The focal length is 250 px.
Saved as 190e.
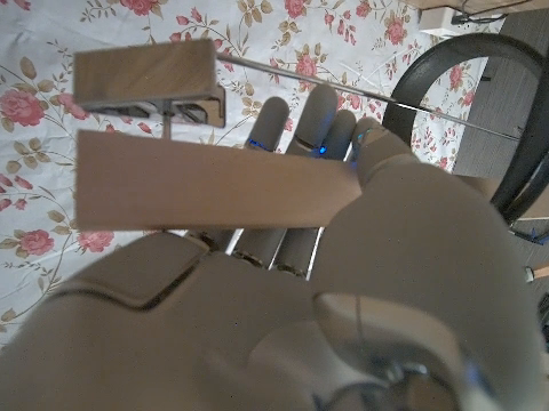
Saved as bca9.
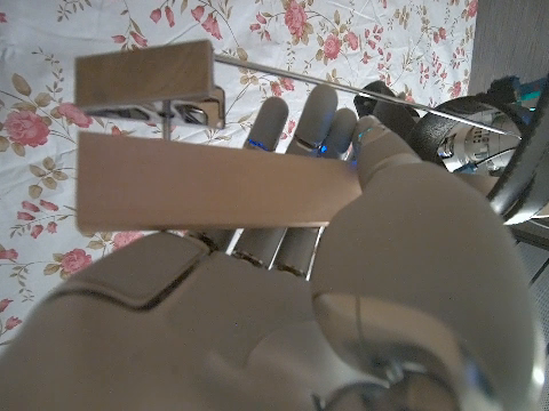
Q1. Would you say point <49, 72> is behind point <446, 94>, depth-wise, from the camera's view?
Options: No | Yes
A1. No

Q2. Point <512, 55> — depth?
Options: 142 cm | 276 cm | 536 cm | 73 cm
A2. 142 cm

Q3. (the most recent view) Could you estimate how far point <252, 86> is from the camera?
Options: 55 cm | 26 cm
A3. 55 cm

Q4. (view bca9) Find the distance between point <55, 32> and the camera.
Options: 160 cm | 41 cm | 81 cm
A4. 41 cm

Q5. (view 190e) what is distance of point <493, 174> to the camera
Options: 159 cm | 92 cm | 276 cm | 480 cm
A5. 159 cm

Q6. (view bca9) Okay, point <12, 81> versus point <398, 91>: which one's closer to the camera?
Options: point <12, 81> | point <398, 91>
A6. point <12, 81>

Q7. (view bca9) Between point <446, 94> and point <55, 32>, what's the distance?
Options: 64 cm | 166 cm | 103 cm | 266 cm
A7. 103 cm

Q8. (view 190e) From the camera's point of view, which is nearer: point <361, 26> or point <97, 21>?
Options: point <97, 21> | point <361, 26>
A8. point <97, 21>

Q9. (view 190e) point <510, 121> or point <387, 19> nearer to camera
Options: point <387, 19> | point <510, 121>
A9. point <387, 19>

